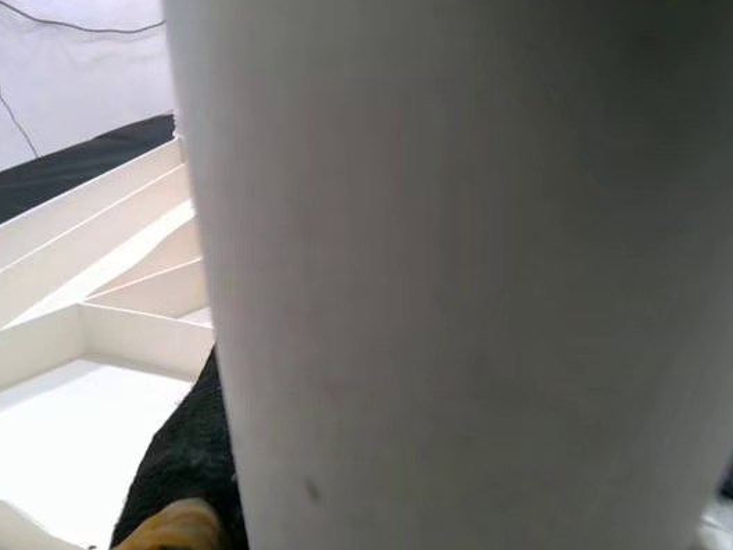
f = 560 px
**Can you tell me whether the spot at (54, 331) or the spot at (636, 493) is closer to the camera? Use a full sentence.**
Depth-wise, of the spot at (54, 331) and the spot at (636, 493), the nearer is the spot at (636, 493).

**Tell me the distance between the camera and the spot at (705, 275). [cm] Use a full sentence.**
In this image, the depth of the spot at (705, 275) is roughly 5.2 centimetres.

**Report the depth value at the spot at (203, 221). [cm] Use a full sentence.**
The camera is separated from the spot at (203, 221) by 6.1 centimetres.

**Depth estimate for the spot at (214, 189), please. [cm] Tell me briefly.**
The depth of the spot at (214, 189) is 5.7 centimetres.

